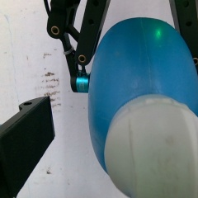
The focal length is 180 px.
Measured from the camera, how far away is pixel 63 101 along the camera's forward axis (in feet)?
1.07

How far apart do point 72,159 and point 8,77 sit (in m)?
0.18

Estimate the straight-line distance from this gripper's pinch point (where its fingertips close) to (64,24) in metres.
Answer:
0.07

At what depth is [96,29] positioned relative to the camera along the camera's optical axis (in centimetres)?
11.3

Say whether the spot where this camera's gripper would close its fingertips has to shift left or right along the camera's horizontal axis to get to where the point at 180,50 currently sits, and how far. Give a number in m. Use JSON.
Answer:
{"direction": "right", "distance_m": 0.018}

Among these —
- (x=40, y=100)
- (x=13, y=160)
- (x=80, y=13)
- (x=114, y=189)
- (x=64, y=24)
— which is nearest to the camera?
(x=13, y=160)

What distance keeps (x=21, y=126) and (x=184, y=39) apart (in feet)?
0.34

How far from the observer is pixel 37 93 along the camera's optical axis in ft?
1.09

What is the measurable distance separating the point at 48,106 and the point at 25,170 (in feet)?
0.11

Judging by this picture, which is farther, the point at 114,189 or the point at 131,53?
the point at 114,189

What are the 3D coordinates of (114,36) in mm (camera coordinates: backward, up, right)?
(-95, 33, 9)

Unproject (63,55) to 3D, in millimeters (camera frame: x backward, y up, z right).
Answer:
(-318, 75, -60)

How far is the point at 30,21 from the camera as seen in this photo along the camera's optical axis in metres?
0.32

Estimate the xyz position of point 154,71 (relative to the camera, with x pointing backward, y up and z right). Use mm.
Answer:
(-80, 13, 26)

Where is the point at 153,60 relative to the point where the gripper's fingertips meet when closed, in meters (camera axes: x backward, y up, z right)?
(0.027, 0.020, 0.001)

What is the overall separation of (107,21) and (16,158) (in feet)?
0.91

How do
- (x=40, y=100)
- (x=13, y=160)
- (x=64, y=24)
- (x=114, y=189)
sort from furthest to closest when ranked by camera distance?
(x=114, y=189), (x=64, y=24), (x=40, y=100), (x=13, y=160)

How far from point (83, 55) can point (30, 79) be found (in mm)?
235

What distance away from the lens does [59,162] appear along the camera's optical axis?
0.34m

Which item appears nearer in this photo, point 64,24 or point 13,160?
point 13,160

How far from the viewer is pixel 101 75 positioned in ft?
0.30

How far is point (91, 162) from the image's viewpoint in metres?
0.33

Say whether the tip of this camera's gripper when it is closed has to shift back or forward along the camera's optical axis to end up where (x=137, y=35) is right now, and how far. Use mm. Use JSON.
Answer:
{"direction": "back", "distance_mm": 20}

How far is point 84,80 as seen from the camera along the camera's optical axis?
0.447ft

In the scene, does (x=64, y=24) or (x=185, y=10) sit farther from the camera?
(x=64, y=24)

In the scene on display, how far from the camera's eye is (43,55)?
0.32m

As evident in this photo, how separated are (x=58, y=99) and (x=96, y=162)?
13.3cm
